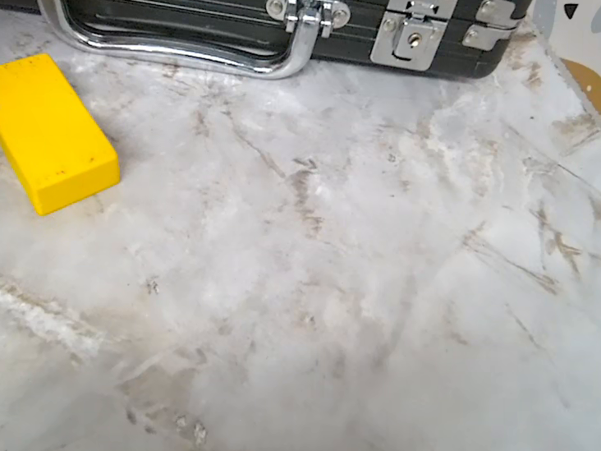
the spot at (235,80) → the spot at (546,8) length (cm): 28.7
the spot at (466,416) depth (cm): 18.1
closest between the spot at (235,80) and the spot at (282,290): spot at (282,290)
